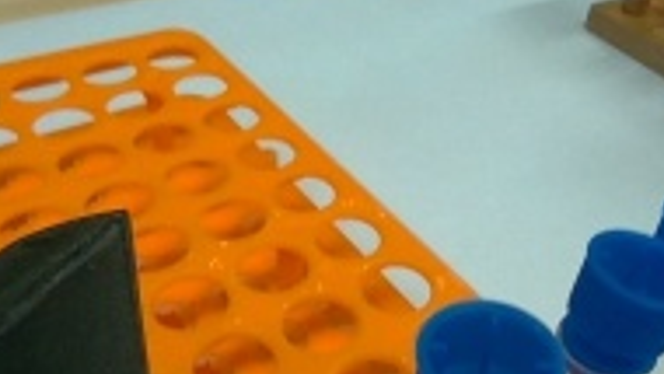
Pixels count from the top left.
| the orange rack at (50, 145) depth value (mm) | 238 |
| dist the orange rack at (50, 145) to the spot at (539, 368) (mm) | 192 |
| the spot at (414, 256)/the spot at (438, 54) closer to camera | spot at (414, 256) |
